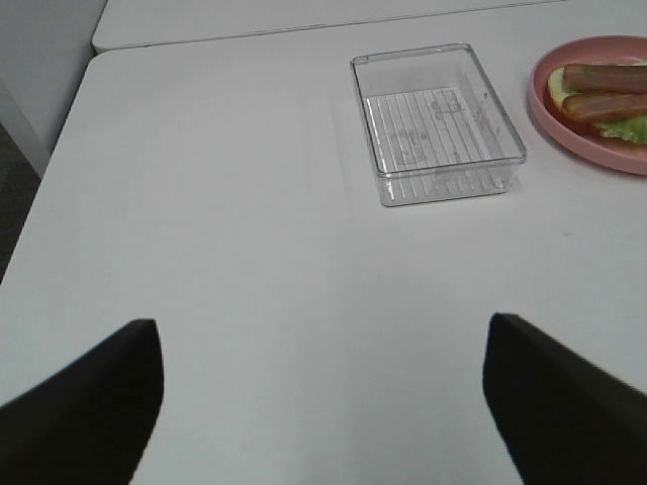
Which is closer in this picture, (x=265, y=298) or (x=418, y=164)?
(x=265, y=298)

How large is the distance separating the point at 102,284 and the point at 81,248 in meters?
0.05

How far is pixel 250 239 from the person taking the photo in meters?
0.46

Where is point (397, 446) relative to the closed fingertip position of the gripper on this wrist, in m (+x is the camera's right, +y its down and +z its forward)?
(0.051, 0.119, 0.215)

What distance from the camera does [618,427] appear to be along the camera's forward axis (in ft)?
0.24

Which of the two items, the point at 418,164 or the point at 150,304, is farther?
the point at 418,164

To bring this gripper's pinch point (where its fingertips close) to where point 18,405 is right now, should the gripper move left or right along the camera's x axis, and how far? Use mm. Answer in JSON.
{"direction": "left", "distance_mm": 48}

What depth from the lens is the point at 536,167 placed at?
1.628 feet

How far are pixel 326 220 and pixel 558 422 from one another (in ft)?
1.26

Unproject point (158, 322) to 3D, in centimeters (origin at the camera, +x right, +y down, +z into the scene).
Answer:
(-13.4, 8.4, 41.2)

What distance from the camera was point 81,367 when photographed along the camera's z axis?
0.304ft

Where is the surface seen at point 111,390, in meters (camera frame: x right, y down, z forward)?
(-0.039, 0.032, 0.094)

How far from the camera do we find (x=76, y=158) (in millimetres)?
554

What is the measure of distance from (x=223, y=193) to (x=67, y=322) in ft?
0.59

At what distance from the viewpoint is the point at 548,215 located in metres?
0.46

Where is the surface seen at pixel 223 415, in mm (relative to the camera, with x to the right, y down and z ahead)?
(-70, 140, 358)

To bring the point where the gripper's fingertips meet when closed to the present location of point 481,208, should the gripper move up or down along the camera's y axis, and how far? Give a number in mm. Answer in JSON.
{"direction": "up", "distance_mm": 43}

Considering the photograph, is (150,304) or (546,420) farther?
(150,304)

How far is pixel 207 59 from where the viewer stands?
666 millimetres

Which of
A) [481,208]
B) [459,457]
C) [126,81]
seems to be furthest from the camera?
[126,81]

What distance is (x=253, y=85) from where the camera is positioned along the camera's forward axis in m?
0.62

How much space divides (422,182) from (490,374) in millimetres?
352

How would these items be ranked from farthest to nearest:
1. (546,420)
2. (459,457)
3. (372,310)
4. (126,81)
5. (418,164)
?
(126,81) → (418,164) → (372,310) → (459,457) → (546,420)

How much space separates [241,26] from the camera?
0.71 metres

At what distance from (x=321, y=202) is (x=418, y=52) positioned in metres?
0.21

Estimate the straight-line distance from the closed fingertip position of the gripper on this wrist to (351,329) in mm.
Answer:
280

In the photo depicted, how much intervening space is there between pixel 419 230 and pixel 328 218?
3.36 inches
